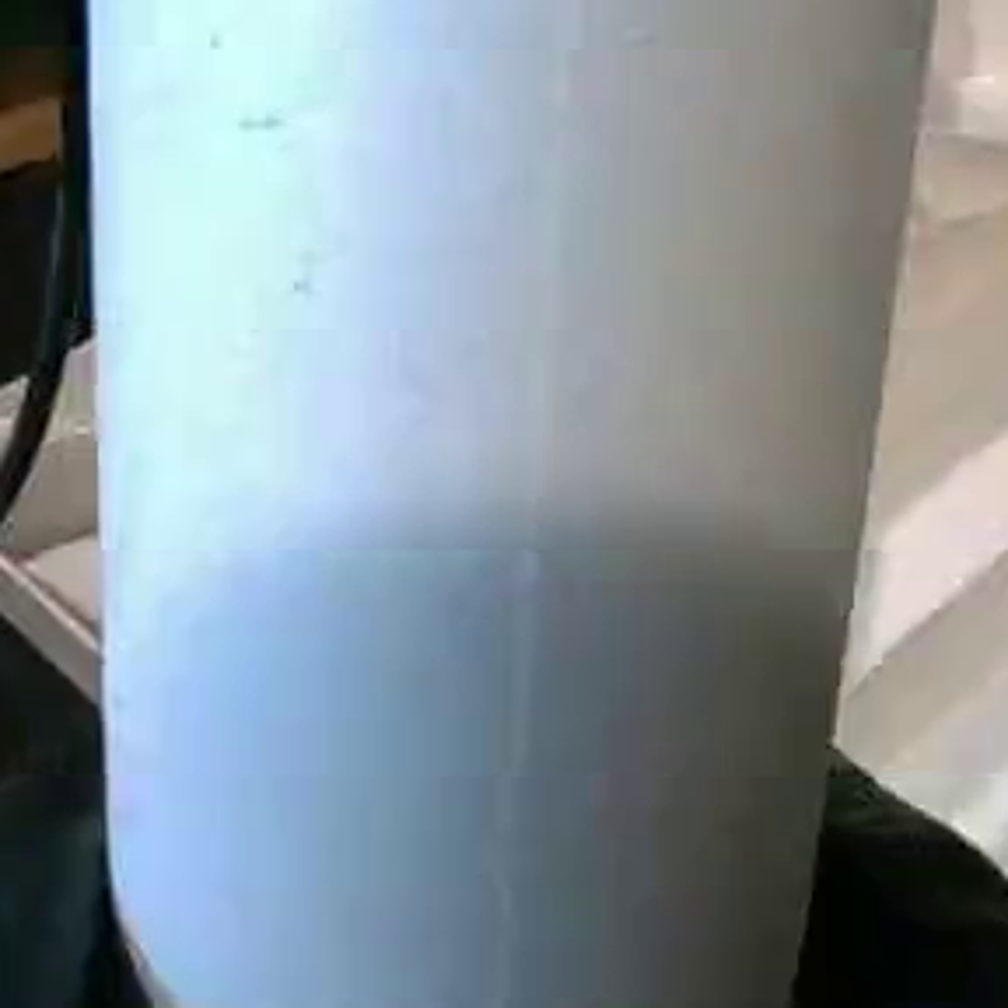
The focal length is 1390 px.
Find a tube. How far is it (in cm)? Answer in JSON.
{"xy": [505, 131], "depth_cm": 5.8}
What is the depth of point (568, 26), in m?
0.057
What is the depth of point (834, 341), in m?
0.066
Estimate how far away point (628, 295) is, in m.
0.061
